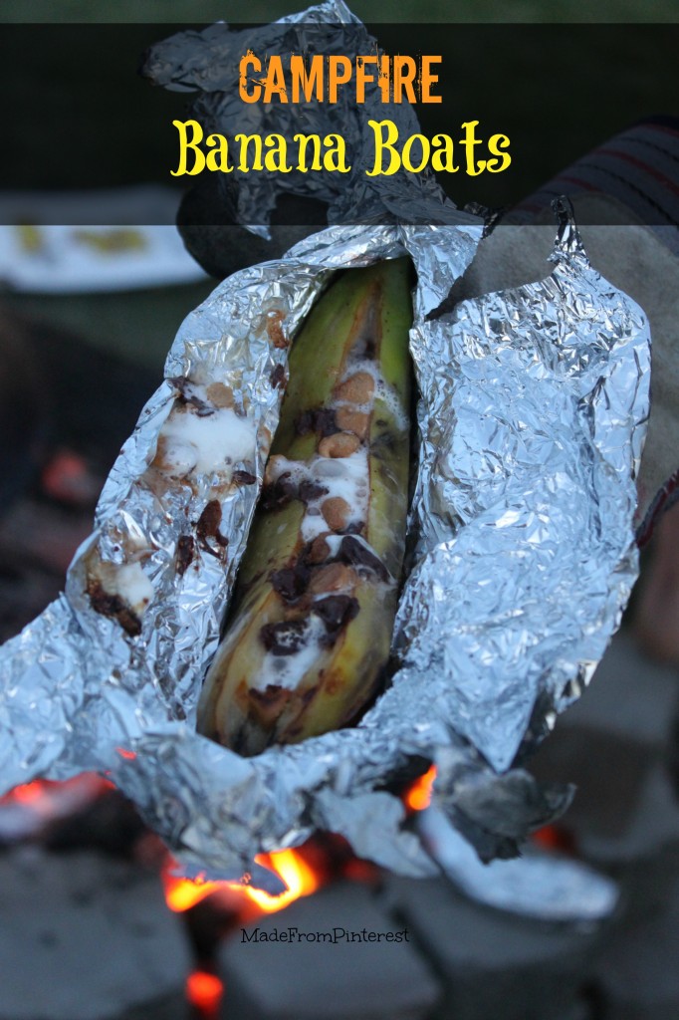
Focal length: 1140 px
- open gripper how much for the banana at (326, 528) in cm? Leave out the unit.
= 5.0
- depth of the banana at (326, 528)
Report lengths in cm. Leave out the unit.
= 37.8
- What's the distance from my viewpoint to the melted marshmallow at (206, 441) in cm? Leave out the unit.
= 38.0
